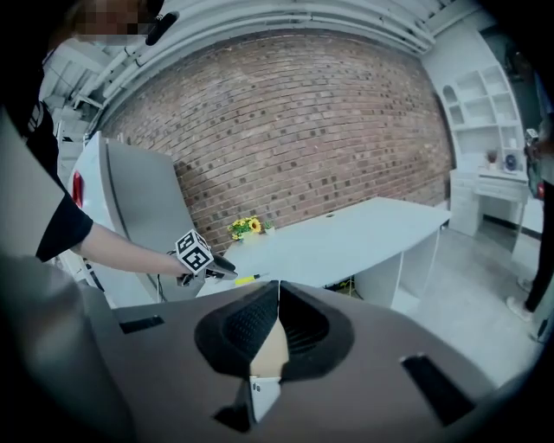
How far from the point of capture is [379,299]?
24.91 inches

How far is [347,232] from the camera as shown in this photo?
570 millimetres

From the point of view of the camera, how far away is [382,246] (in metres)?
0.39

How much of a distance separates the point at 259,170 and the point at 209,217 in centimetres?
48.0

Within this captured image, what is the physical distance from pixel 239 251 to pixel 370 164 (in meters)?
1.12

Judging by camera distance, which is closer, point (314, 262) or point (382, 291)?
point (314, 262)

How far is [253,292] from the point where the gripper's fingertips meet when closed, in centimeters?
2.4

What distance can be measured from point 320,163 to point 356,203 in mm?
416

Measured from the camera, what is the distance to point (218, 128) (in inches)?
28.66

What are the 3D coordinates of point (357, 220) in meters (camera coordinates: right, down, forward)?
(0.420, 0.000, 0.655)

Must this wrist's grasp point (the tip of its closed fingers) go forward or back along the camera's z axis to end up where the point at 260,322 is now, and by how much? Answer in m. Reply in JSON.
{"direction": "back", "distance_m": 0.026}

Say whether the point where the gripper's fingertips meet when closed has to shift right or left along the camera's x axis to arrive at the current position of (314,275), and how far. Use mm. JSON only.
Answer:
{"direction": "right", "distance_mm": 116}

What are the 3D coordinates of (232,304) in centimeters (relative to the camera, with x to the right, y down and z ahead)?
(-2.8, 5.0, 6.7)

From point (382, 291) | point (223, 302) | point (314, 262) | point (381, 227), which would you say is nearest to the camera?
point (223, 302)

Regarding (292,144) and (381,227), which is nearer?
(381,227)

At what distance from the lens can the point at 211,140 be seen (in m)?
0.74

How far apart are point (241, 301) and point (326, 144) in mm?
993

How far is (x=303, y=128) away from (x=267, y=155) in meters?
0.31

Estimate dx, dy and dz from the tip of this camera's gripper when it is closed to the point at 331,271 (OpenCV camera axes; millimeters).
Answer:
(167, 107, 274)

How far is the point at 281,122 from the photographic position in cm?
75.0

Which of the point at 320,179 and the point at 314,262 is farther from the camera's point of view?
the point at 320,179

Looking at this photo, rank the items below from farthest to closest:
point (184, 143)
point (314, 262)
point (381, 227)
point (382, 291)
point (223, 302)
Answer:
point (184, 143) → point (382, 291) → point (381, 227) → point (314, 262) → point (223, 302)

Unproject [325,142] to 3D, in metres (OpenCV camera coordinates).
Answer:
(0.316, -0.538, 0.799)

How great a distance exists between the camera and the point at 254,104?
0.70 metres

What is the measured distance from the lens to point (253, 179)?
0.83 m

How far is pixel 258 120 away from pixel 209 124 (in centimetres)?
33.8

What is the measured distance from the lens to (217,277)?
34.5 cm
